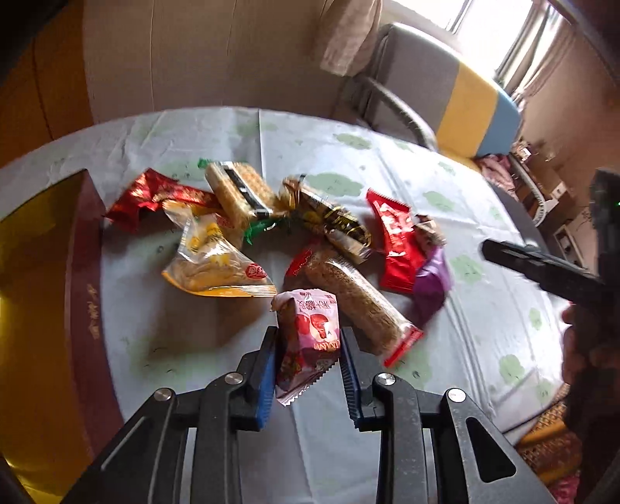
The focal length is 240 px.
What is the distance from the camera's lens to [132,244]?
6.55 inches

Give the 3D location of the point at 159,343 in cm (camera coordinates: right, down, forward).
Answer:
(-10.4, 5.1, 13.8)

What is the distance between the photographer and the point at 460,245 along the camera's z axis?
28.4 centimetres

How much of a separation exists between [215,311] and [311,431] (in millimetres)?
108

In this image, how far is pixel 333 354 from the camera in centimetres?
9.3

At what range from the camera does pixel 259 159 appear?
0.257m

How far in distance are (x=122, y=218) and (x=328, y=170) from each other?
235 mm

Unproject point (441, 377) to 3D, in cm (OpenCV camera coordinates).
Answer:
(12.1, 9.7, 17.6)

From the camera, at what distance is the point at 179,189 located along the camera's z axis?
0.185 m

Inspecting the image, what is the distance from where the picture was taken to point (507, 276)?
0.292 metres

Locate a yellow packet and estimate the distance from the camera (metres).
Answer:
[213, 264], 0.142 metres

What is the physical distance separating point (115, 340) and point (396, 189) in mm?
355

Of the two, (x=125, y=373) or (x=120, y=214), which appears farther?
(x=120, y=214)

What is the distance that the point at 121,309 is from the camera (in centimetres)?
13.9

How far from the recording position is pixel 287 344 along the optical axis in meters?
0.098

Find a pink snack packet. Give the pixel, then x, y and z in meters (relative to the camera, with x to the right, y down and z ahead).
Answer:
(310, 341), at (0.001, 0.028, 0.091)

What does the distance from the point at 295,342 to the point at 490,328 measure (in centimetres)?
26.9

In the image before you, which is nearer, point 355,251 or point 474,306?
point 355,251

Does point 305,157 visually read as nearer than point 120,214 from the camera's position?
No

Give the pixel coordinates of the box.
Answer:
(83, 271)
